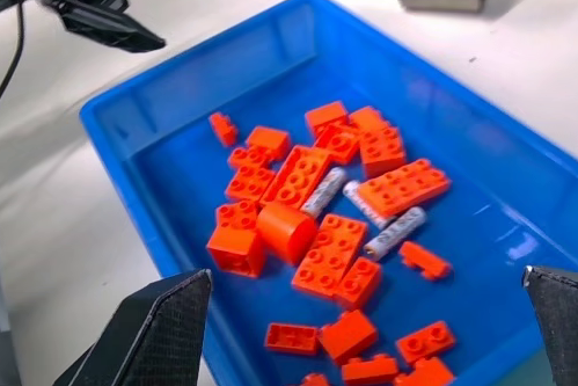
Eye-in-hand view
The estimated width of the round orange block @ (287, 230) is 4 centimeters.
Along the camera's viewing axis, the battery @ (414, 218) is 31 centimeters out.
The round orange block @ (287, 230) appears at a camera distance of 30 centimeters.
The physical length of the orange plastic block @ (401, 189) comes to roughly 6 centimeters.
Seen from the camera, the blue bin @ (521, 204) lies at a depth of 29 centimeters.
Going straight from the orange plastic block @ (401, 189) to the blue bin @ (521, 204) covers 8 centimeters.
